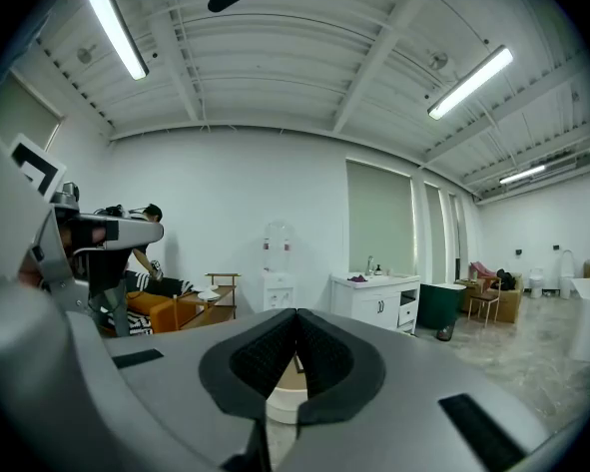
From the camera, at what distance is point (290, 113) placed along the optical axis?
171.2cm

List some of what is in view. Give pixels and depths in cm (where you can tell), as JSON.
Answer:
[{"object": "white cabinet", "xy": [375, 299], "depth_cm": 130.3}, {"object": "table", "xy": [283, 396]}]

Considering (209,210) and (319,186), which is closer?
(209,210)

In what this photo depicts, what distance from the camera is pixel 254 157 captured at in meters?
1.796

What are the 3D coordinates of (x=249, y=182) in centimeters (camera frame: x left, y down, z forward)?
(56.1, -65.8, 174.5)

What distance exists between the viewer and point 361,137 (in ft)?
6.095

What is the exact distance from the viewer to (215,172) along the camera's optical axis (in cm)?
169.8

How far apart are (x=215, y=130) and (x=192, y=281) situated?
2068 mm

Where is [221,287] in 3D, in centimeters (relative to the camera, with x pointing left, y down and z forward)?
(72.8, 51.1, 136.0)

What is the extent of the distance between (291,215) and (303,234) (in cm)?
27.2

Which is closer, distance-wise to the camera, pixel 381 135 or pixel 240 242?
pixel 240 242

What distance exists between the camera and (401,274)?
1713mm

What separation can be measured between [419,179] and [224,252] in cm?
341.7

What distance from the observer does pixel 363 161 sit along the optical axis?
2.062m

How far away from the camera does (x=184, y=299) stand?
0.884 meters

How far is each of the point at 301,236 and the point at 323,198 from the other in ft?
1.900

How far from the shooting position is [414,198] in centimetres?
226.4

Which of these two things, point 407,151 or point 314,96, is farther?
point 407,151
